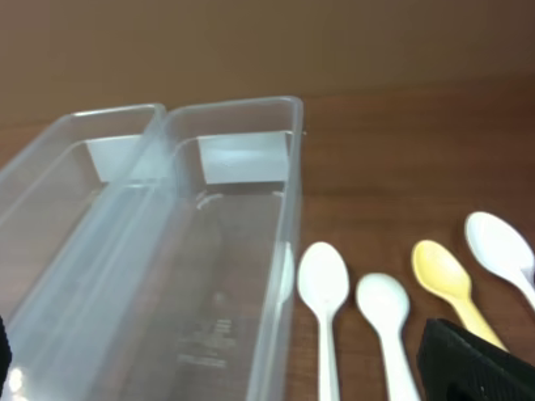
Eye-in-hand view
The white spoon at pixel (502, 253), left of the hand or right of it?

right

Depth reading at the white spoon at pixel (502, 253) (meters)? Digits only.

0.301

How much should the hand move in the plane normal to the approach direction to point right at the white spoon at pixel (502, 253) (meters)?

0.206 right; 0.102 down

